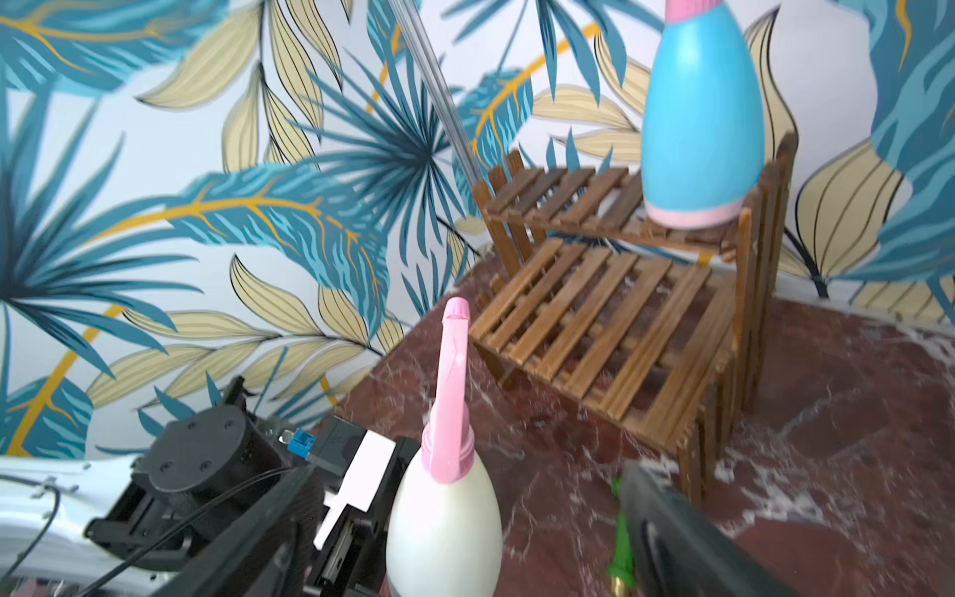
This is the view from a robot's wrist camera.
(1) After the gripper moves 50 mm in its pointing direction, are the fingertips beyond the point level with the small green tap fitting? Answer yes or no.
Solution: No
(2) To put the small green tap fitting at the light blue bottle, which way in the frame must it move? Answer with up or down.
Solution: up
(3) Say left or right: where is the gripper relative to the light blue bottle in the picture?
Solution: left
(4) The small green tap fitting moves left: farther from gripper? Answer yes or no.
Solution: No
